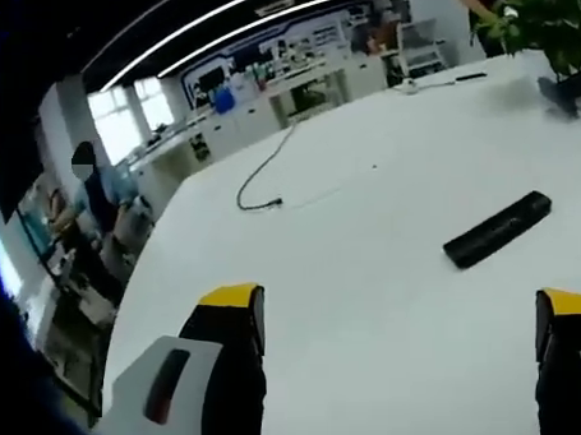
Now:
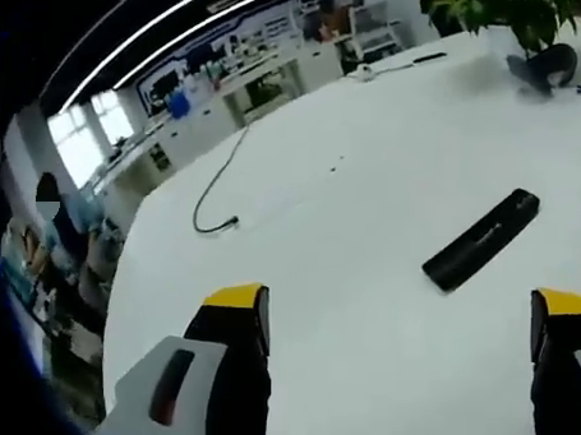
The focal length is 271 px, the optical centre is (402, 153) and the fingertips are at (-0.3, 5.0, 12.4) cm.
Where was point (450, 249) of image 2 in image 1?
[469, 235]
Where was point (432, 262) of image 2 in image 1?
[452, 243]
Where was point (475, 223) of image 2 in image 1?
[494, 216]
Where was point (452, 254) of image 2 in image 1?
[471, 239]
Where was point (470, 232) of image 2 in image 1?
[489, 222]
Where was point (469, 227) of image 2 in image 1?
[488, 218]
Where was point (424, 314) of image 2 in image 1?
[440, 288]
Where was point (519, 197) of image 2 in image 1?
[534, 198]
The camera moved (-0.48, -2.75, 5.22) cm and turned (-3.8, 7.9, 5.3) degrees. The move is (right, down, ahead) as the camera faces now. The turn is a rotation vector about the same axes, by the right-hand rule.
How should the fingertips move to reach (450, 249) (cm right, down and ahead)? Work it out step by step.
In image 1: (469, 235)
Lens distortion: small
Without the rotation = (469, 235) rotated by (3.8, -7.9, -5.3) degrees = (436, 209)
Disparity in y = 209 − 249 = -40 px
Pixels from centre = 209 − 153 = 56 px
Depth = (focal length × move down − pixels from centre × move ahead) ÷ disparity = (271 × (-2.75) − 56 × 5.22) ÷ (-40) = (-745.25 − 292.32) ÷ (-40) = -1037.57 ÷ (-40) = 25.9 cm
Right of the camera ≈ 4.9 cm
Down from the camera ≈ 9.8 cm
From the fingertips = (right, down, depth) − fingertips = (4.9, 9.8, 25.9) − (-0.3, 5.0, 12.4) = (5.2, 4.8, 13.5) cm
Between the fingers? no
